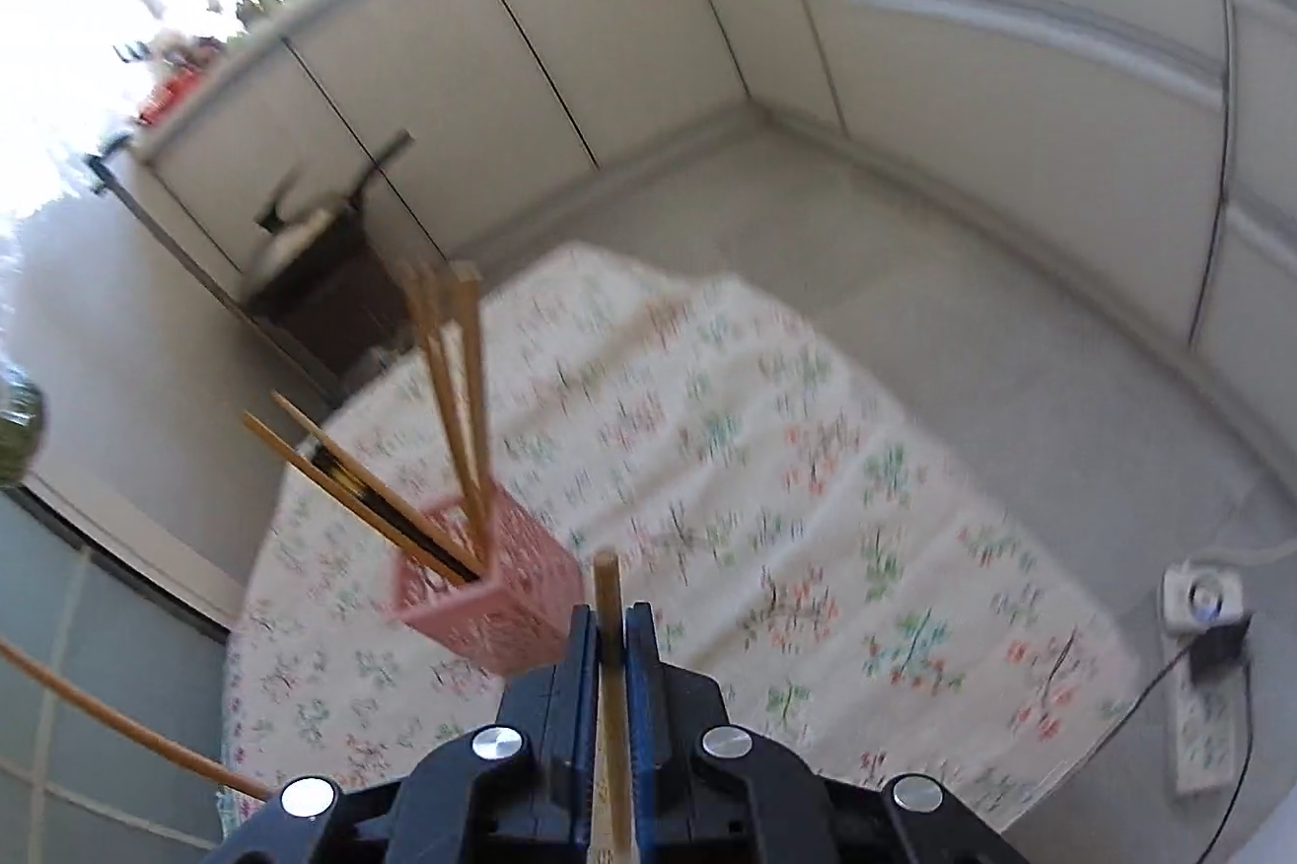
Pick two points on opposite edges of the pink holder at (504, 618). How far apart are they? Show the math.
Real span ≈ 9.2 cm
Opposite edges: (452, 650), (530, 514)
Span in the image = √((530 − 452)² + (650 − 514)²) = 157 px
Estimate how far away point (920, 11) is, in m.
0.527
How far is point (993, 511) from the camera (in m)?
0.304
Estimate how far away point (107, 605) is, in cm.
43.3
